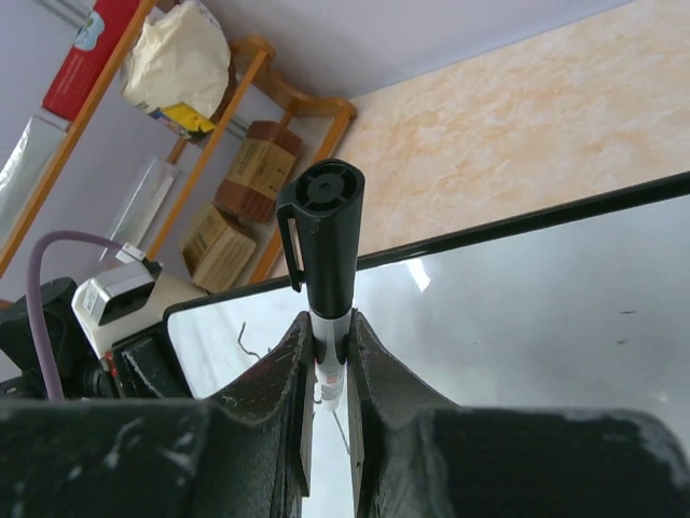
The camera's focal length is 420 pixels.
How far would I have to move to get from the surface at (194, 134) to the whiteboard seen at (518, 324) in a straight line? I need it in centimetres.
It's about 54.0 cm.
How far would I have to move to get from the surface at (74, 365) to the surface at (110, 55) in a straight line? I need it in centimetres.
It's about 39.0 cm.
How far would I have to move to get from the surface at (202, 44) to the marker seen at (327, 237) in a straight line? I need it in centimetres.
It's about 56.7 cm.
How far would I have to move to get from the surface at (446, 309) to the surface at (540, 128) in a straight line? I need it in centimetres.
It's about 31.3 cm.
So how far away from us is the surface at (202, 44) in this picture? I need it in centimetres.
Looks like 53.8 cm.
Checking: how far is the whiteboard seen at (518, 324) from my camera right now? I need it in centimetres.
The camera is 15.7 cm from the whiteboard seen at (518, 324).
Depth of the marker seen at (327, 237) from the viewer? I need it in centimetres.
Estimated at 7.6 cm.
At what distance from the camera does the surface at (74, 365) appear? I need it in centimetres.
The camera is 36.6 cm from the surface at (74, 365).
